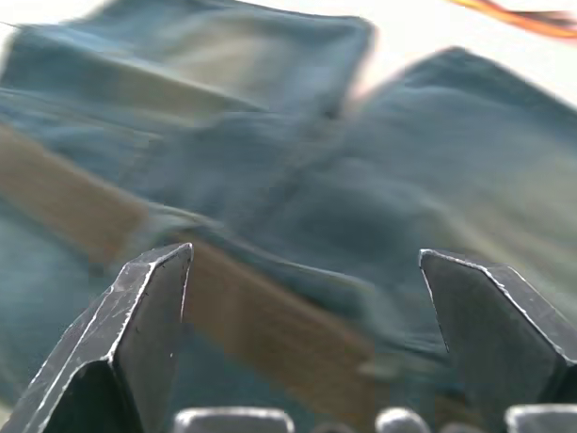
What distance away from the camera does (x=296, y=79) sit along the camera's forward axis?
0.950 feet

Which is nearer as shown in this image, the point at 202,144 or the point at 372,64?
the point at 202,144

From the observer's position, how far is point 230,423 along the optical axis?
56mm

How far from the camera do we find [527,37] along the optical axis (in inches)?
14.24

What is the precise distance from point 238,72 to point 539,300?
0.876 feet

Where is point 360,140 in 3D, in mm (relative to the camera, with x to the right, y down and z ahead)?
(49, -52, 253)

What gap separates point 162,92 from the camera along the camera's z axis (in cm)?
26.6

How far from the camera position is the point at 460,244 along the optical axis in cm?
20.6

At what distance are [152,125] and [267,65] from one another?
0.109 meters

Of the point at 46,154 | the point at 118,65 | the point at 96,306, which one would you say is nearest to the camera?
the point at 96,306

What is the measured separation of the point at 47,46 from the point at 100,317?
331mm

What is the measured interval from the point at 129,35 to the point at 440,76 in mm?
268

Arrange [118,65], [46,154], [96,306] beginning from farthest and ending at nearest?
[118,65] → [46,154] → [96,306]

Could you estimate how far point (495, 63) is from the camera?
12.77 inches

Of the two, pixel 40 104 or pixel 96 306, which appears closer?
pixel 96 306

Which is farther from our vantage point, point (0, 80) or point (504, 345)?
point (0, 80)

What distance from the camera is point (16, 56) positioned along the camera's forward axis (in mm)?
292

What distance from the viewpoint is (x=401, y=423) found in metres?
0.058

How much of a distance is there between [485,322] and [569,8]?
0.467 m

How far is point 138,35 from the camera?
31.7 cm

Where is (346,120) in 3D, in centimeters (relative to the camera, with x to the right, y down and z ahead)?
(4.2, -6.8, 26.5)

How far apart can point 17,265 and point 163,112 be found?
0.427 ft

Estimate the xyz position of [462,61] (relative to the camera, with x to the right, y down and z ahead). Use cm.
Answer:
(15.1, -13.4, 31.8)
